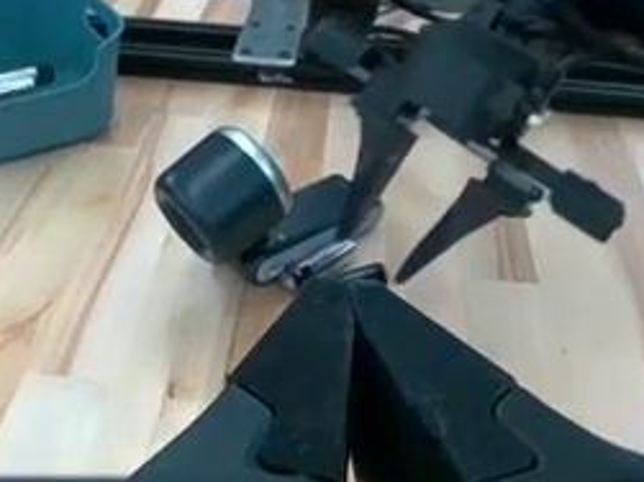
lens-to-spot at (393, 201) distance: 55.4 centimetres.
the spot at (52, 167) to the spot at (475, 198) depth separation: 14.1 centimetres.
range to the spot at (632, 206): 56.9 centimetres.
